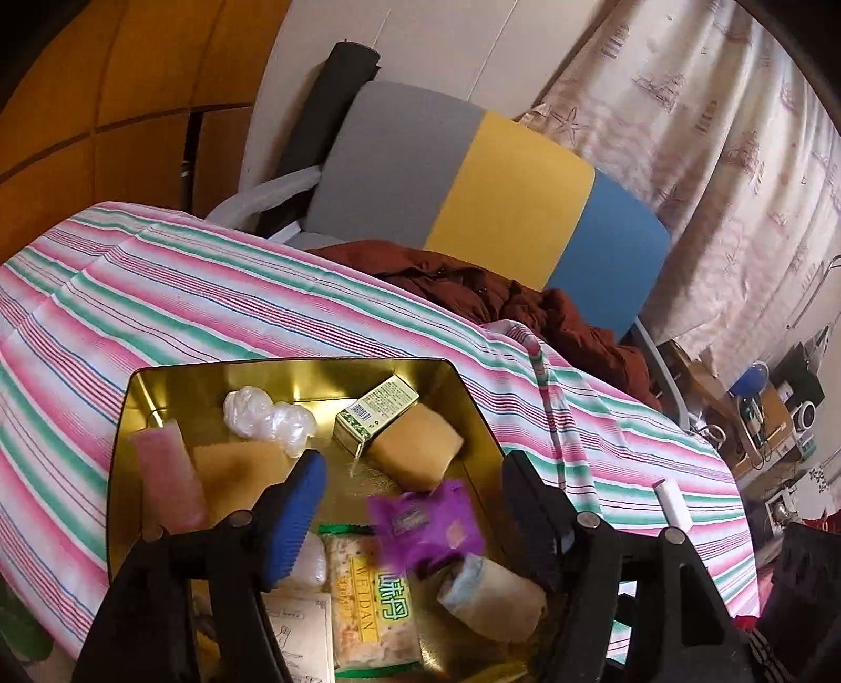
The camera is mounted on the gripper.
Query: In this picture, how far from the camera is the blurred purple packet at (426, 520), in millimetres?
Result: around 184mm
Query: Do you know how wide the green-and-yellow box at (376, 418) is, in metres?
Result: around 0.032m
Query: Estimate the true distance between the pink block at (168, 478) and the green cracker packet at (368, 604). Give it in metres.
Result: around 0.140m
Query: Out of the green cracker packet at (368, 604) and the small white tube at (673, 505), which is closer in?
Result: the green cracker packet
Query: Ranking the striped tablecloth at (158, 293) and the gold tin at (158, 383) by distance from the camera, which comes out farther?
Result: the striped tablecloth
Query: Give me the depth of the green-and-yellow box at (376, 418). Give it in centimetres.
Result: around 24.8cm
